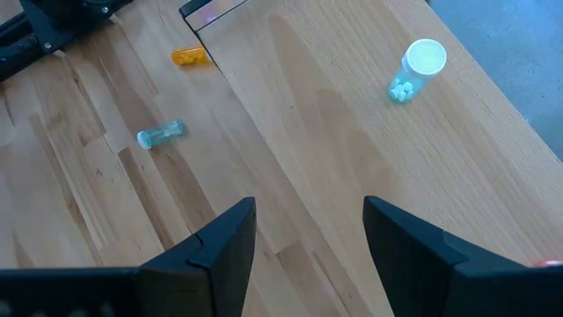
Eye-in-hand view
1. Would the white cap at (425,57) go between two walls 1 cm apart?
No.
